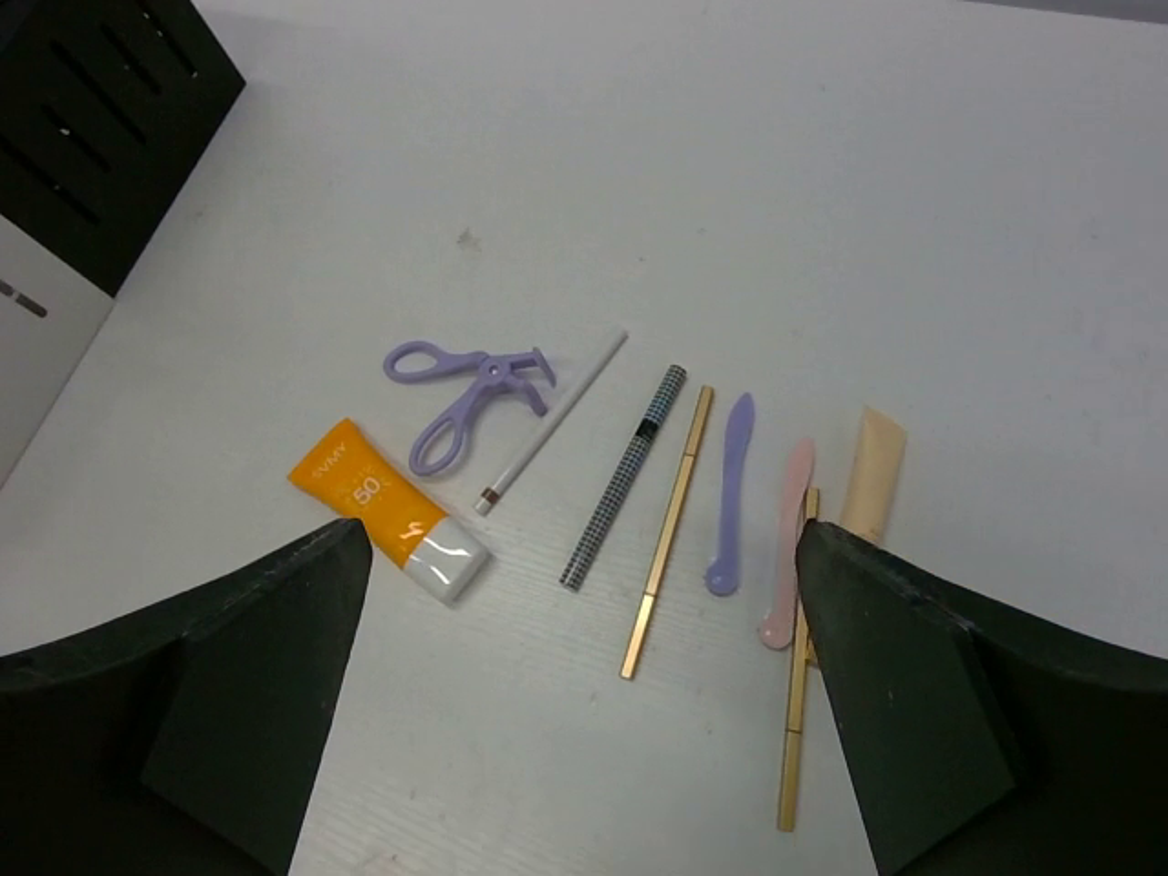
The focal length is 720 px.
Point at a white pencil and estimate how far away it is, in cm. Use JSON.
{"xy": [493, 493], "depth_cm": 37.0}
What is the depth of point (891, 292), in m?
0.387
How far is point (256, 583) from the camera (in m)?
0.106
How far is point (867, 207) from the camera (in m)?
0.409
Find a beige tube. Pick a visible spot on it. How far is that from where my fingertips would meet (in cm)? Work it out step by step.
Where the fingertips would meet: at (578, 536), depth ~ 14.9 cm
Beige tube: at (882, 438), depth ~ 35.2 cm
Ahead = object depth - fingertip depth = 35.2 - 14.9 = 20.3 cm
Right of the fingertips ~ 14.9 cm
Down from the fingertips ~ -1.9 cm
Distance = sqrt(ahead**2 + right**2 + down**2) = sqrt(20.3**2 + 14.9**2 + (-1.9)**2) = 25.3 cm
